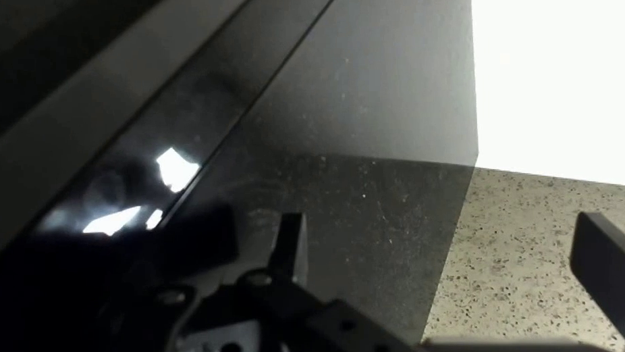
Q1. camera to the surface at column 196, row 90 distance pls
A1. 13.5 cm or so.

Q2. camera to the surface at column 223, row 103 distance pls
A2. 14.4 cm or so.

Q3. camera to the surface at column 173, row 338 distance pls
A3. 9.7 cm or so.

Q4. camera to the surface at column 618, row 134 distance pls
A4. 47.7 cm or so.

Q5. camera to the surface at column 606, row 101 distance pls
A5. 46.0 cm or so.

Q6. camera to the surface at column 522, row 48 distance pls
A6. 45.8 cm or so.

